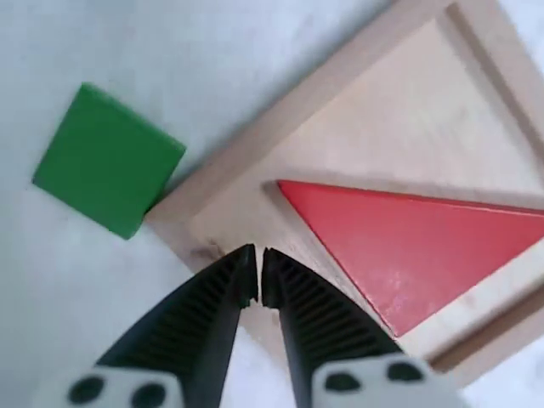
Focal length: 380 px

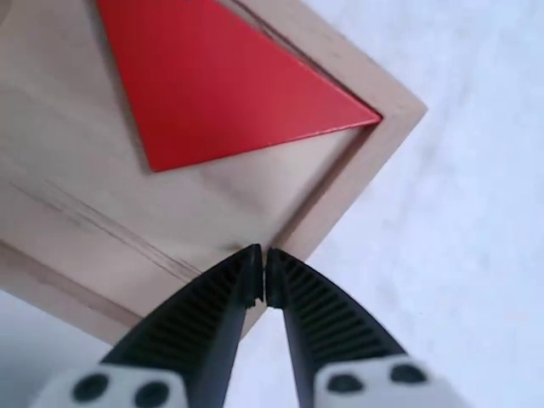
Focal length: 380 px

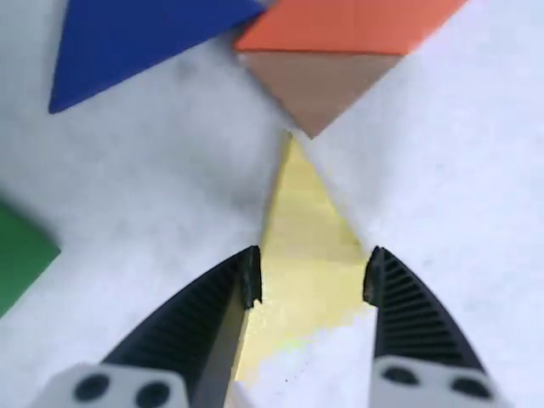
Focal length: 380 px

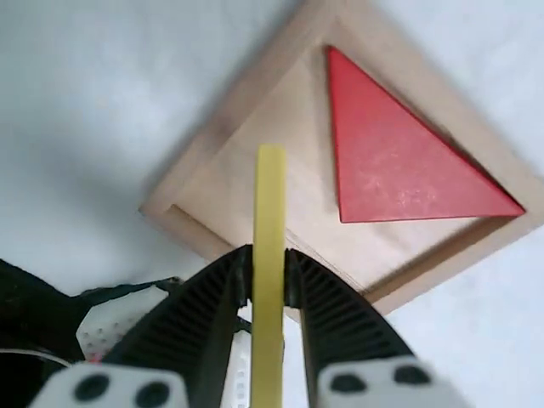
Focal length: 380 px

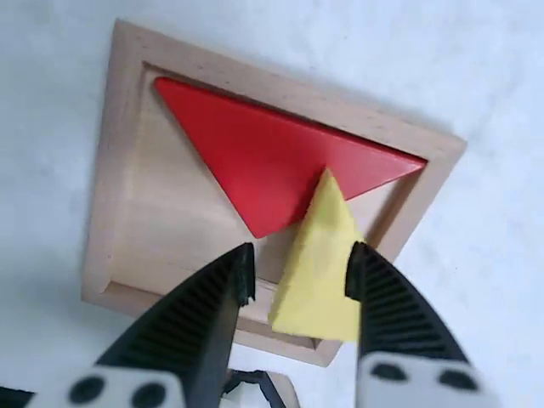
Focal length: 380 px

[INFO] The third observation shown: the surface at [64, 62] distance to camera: 3.9 inches
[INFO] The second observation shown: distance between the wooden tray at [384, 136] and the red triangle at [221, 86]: 2.1 inches
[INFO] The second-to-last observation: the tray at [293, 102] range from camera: 5.5 inches
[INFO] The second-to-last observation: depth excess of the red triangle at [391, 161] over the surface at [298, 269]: 1.0 inches
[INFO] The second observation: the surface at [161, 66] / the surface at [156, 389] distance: 3.4 inches
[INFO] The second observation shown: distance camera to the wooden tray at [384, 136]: 4.8 inches
